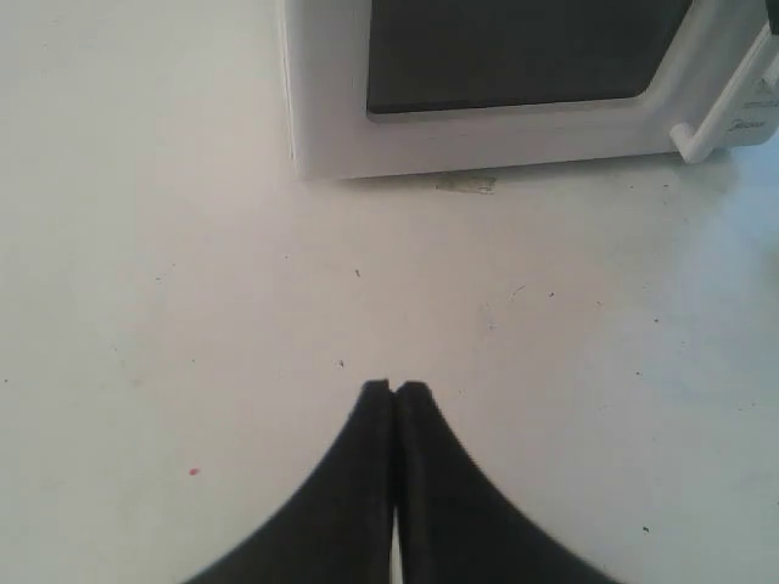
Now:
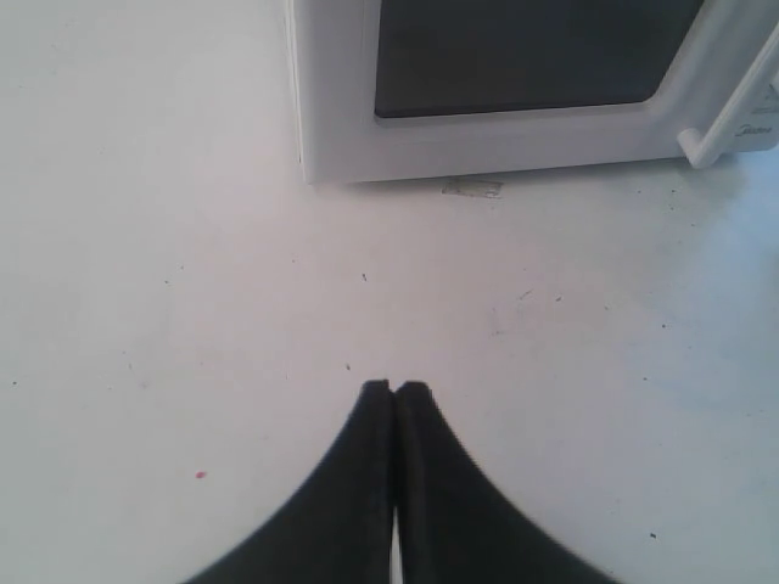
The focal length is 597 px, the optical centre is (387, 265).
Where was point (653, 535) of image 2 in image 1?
[645, 529]
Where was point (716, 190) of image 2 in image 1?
[709, 185]
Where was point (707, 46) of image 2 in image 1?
[699, 41]
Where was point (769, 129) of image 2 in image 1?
[762, 124]
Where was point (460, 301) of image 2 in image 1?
[453, 297]
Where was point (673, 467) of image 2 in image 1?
[665, 462]
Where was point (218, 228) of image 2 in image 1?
[210, 225]
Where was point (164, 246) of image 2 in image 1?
[156, 243]
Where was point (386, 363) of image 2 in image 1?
[379, 359]
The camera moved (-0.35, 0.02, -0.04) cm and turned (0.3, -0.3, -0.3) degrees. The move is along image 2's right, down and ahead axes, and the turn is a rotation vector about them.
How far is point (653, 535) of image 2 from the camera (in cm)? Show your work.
Match in image 1: (645, 529)
Lens distortion: small
Without the rotation = (645, 529) rotated by (-0.3, 0.3, 0.3) degrees = (648, 535)
Parallax in x = 648 - 653 = -5 px, too small to triangulate
Depth ≈ 34.8 cm
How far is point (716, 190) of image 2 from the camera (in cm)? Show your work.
Match in image 1: (709, 185)
Lens distortion: small
Without the rotation = (709, 185) rotated by (-0.3, 0.3, 0.3) degrees = (713, 190)
Parallax in x = 713 - 716 = -3 px, too small to triangulate
Depth ≈ 54.6 cm
